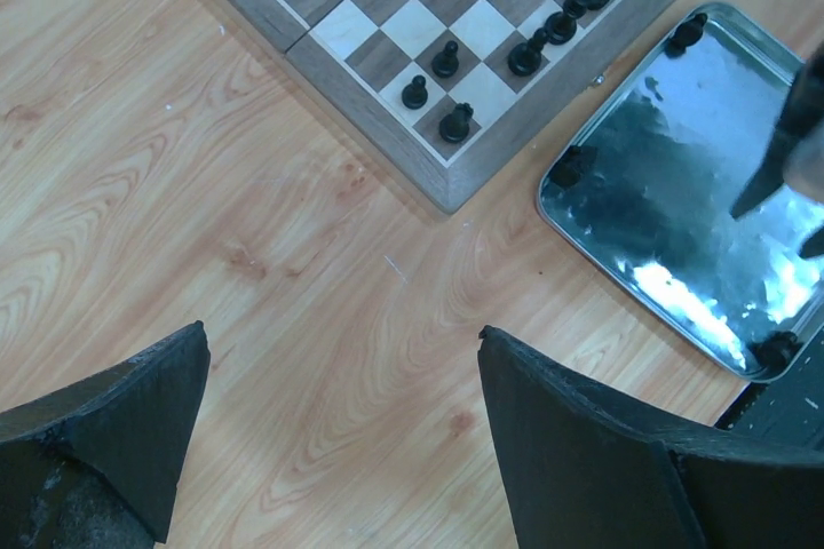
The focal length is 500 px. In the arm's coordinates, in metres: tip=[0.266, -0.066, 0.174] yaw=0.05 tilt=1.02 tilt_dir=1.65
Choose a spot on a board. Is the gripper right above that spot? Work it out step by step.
Board: pixel (357, 45)
Where the gripper would land: (356, 340)
Gap right in the image: about 0.000 m
Gap up in the image: about 0.181 m
Image right, in the arm's axes = (cos(yaw), sin(yaw)) = (cos(0.05), sin(0.05)) = (0.999, 0.050)
Image up, in the arm's axes = (-sin(yaw), cos(yaw)) = (-0.050, 0.999)
Move = gap right * image right + gap up * image up = 0.000 * (0.999, 0.050) + 0.181 * (-0.050, 0.999) = (-0.009, 0.181) m
Goal = tip + move = (0.266, -0.066) + (-0.009, 0.181) = (0.257, 0.115) m
Length of the move = sqrt((-0.009)^2 + 0.181^2) = 0.181 m
Lined up (within 0.02 m)? 0.181 >= 0.02, so no
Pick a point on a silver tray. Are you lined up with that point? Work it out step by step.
Silver tray: pixel (676, 132)
Where the gripper would land: (356, 340)
Gap right in the image: about 0.208 m
Gap up in the image: about 0.137 m
Image right, in the arm's axes = (cos(yaw), sin(yaw)) = (cos(0.05), sin(0.05)) = (0.999, 0.050)
Image up, in the arm's axes = (-sin(yaw), cos(yaw)) = (-0.050, 0.999)
Move = gap right * image right + gap up * image up = 0.208 * (0.999, 0.050) + 0.137 * (-0.050, 0.999) = (0.201, 0.147) m
Goal = tip + move = (0.266, -0.066) + (0.201, 0.147) = (0.467, 0.081) m
Length of the move = sqrt(0.201^2 + 0.147^2) = 0.249 m
Lined up (within 0.02 m)? 0.249 >= 0.02, so no
